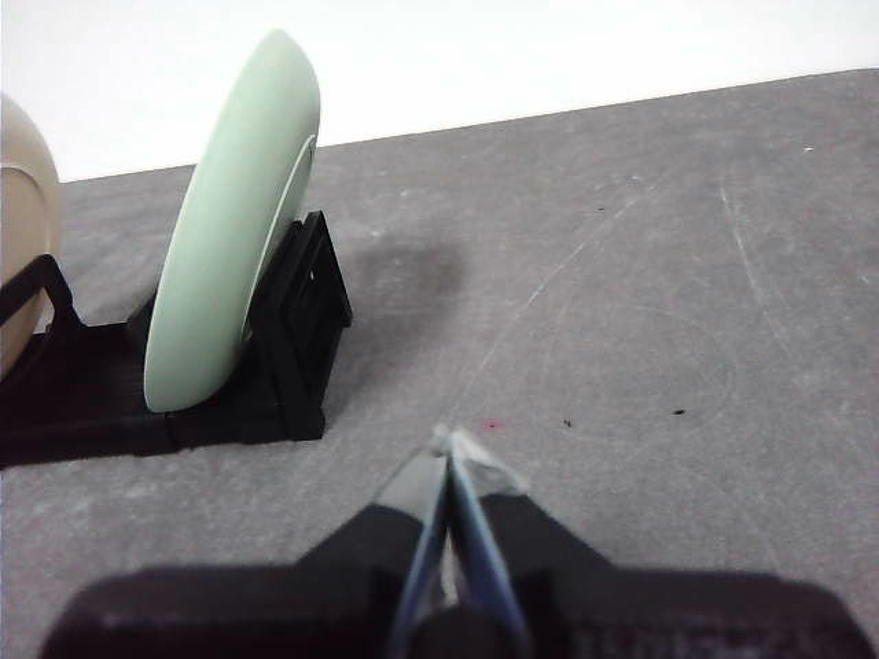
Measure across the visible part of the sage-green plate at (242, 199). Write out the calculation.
Actual size ≈ 17.5 cm
Edges: (157, 411), (301, 53)
Size in pixels = √((301 − 157)² + (411 − 53)²) = 386 px
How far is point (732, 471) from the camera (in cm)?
26.4
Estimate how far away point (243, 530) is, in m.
0.28
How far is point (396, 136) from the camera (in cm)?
74.6
